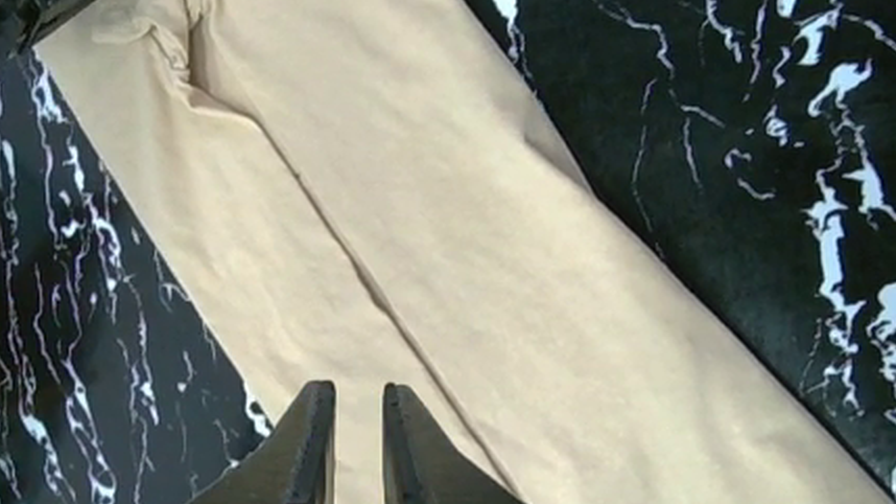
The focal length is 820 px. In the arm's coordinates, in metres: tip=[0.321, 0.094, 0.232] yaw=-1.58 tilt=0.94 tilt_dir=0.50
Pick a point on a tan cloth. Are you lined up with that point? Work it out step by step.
Tan cloth: at (368, 205)
Going straight down, the gripper lands at: (663, 298)
Gap right in the picture ≈ -0.137 m
Gap up in the picture ≈ 0.039 m
Picture right, in the arm's axes = (cos(yaw), sin(yaw)) = (cos(-1.58), sin(-1.58)) = (-0.009, -1.000)
Picture up, in the arm's axes = (-sin(yaw), cos(yaw)) = (1.000, -0.009)
Move = gap right × picture right + gap up × picture up = -0.137 × (-0.009, -1.000) + 0.039 × (1.000, -0.009) = (0.040, 0.137) m
Goal = tip + move = (0.321, 0.094) + (0.040, 0.137) = (0.361, 0.231) m
Distance to move = √(0.040² + 0.137²) = 0.143 m
Lined up (within 0.02 m)? 0.143 ≥ 0.02, so no
